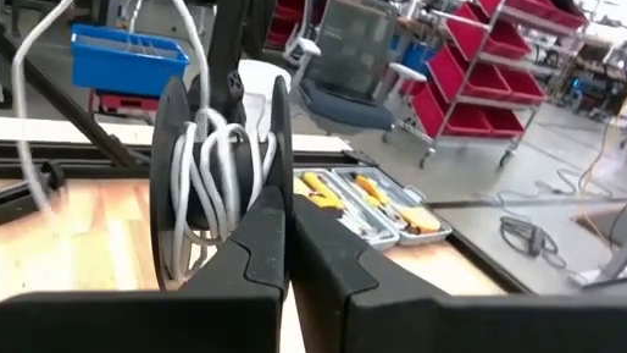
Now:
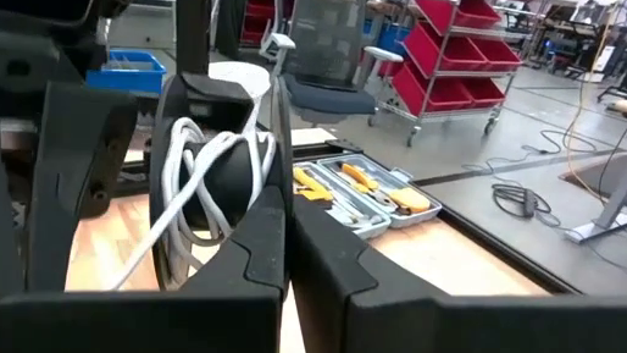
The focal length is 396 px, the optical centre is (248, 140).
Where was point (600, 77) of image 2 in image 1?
[626, 123]
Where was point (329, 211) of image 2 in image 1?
[340, 220]
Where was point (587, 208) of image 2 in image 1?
[595, 253]
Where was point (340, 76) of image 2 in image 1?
[361, 88]
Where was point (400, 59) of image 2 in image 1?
[424, 79]
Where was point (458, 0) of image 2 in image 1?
[489, 27]
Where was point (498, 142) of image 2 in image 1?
[512, 175]
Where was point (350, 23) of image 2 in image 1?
[377, 37]
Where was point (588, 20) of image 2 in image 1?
[621, 63]
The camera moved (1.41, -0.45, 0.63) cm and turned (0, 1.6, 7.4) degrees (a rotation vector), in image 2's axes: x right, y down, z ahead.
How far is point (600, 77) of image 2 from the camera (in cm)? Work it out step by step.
Match in image 1: (626, 123)
Lens distortion: small
Corrected for the turn = (626, 123) rotated by (0, -1.6, -7.4) degrees = (600, 77)
Disparity in x = 600 - 600 = 0 px, too small to triangulate
Estimated depth: about 492.6 cm
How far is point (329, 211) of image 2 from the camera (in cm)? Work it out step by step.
Match in image 1: (340, 220)
Lens distortion: small
Corrected for the turn = (340, 220) rotated by (0, -1.6, -7.4) degrees = (338, 208)
Disparity in x = 338 - 329 = 9 px, too small to triangulate
Estimated depth: about 60.3 cm
